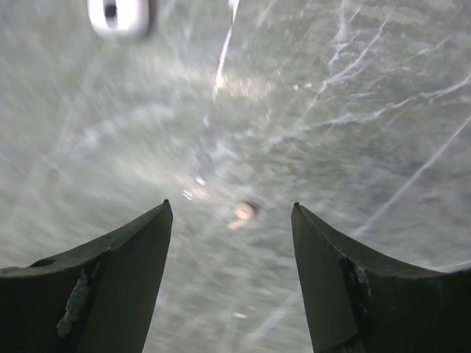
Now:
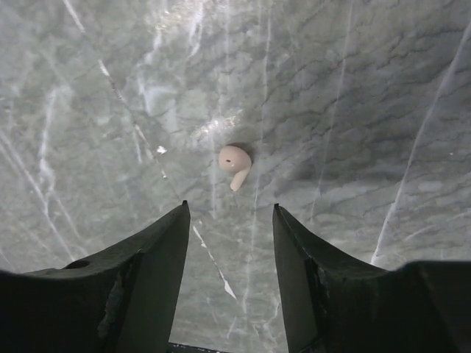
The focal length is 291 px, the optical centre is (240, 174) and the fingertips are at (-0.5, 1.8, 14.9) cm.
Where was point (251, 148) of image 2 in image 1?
[259, 204]
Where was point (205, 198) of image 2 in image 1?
[199, 222]
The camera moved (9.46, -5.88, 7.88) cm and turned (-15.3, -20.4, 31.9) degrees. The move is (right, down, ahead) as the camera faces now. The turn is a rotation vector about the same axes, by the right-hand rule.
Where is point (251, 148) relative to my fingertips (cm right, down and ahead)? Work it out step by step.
In image 1: (259, 204)
Lens distortion: small
Corrected for the turn = (259, 204) rotated by (15.3, 20.4, -31.9) degrees = (359, 81)
Parallax in x = 359 − 251 = 108 px
Pixels from centre = 359 − 240 = 119 px
Depth = (focal length × move right − pixels from centre × move ahead) / parallax = (291 × 9.46 − 119 × 7.88) / 108 = (2752.86 − 937.72) / 108 = 1815.14 / 108 = 16.8 cm
Right of the camera = (x − centre x) × depth / focal length = (251 − 240) × 16.8 / 291 = 0.6 cm
Down from the camera = (y − centre y) × depth / focal length = (148 − 174) × 16.8 / 291 = -1.5 cm
Offset = (right, down, depth) − fingertips = (0.6, -1.5, 16.8) − (-0.5, 1.8, 14.9) = (1.1, -3.3, 1.9) cm
If I closed now, would that point be between the fingertips? no
